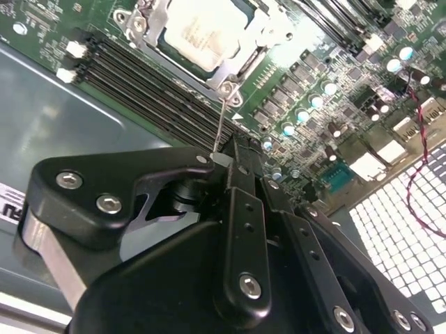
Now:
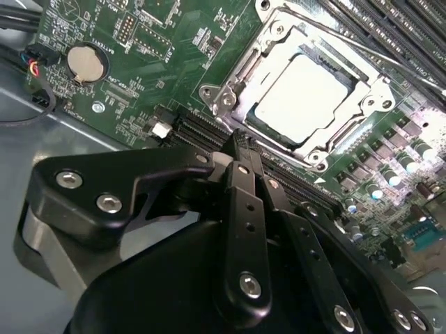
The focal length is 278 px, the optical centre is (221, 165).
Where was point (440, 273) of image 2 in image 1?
[345, 209]
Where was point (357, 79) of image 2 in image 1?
[256, 7]
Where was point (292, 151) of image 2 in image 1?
[205, 81]
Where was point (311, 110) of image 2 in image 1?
[216, 37]
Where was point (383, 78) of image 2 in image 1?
[280, 7]
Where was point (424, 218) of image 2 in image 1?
[334, 156]
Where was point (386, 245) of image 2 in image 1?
[306, 189]
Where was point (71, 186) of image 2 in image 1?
on the gripper
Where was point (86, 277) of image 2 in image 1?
on the gripper
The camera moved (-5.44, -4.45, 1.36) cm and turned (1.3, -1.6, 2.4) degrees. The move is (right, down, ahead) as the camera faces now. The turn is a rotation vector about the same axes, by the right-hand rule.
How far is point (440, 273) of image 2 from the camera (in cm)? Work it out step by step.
Match in image 1: (345, 209)
Lens distortion: small
Without the rotation = (345, 209) rotated by (-1.3, 1.6, -2.4) degrees = (357, 211)
Shift in x = 357 − 440 = -83 px
Pixels from centre = 357 − 221 = 136 px
Depth = (focal length × move right − pixels from centre × move ahead) ÷ shift = (278 × (-5.44) − 136 × 1.36) ÷ (-83) = (-1512.32 − 184.96) ÷ (-83) = -1697.28 ÷ (-83) = 20.4 cm
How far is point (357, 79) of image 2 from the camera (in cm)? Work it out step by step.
Match in image 1: (256, 7)
Lens distortion: small
Without the rotation = (256, 7) rotated by (-1.3, 1.6, -2.4) degrees = (257, 13)
Shift in x = 257 − 357 = -100 px
Pixels from centre = 257 − 221 = 36 px
Depth = (focal length × move right − pixels from centre × move ahead) ÷ shift = (278 × (-5.44) − 36 × 1.36) ÷ (-100) = (-1512.32 − 48.96) ÷ (-100) = -1561.28 ÷ (-100) = 15.6 cm
